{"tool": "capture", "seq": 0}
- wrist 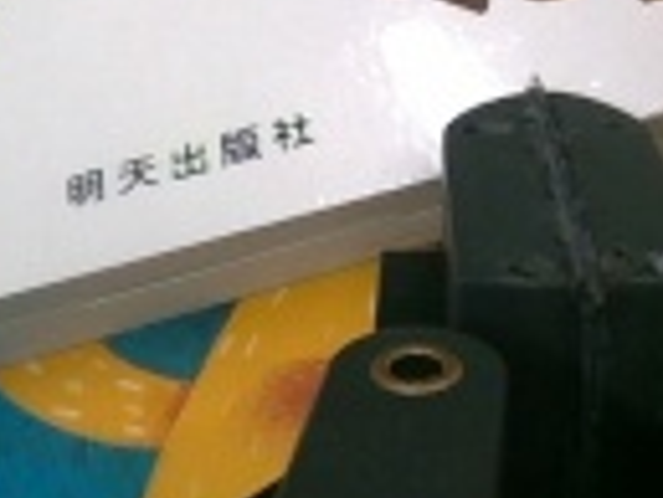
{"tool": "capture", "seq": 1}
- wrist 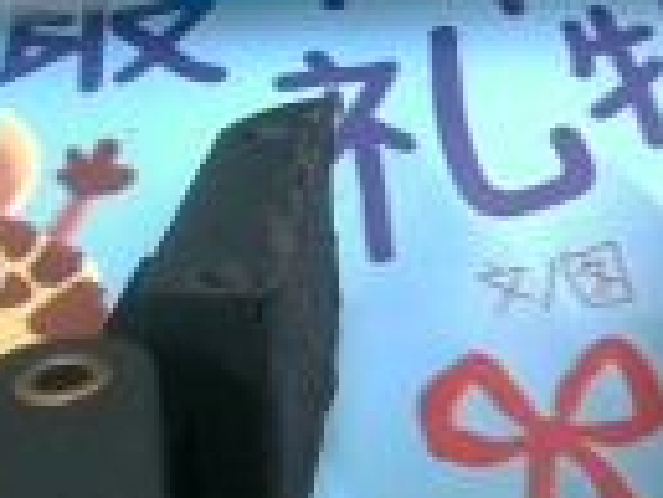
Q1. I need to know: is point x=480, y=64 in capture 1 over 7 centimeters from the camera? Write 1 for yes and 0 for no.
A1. 1

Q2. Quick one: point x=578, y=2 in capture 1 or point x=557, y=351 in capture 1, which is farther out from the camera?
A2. It's point x=578, y=2 in capture 1.

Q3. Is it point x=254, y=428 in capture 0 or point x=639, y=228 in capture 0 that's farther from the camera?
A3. Point x=254, y=428 in capture 0, I'd say.

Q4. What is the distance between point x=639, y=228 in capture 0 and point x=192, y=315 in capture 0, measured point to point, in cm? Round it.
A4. They're about 6 centimeters apart.

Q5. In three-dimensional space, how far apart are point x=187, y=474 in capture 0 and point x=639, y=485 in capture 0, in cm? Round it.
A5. Just about 5 centimeters.

